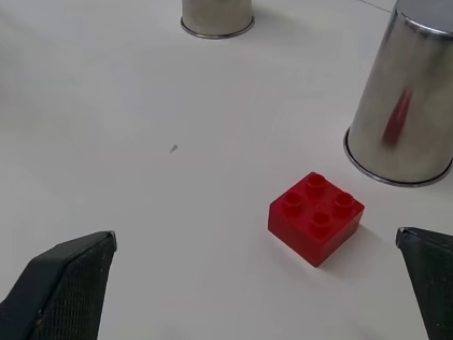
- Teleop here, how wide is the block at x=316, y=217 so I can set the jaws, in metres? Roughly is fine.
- Around 0.04 m
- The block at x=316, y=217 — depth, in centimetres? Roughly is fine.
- Around 19 cm
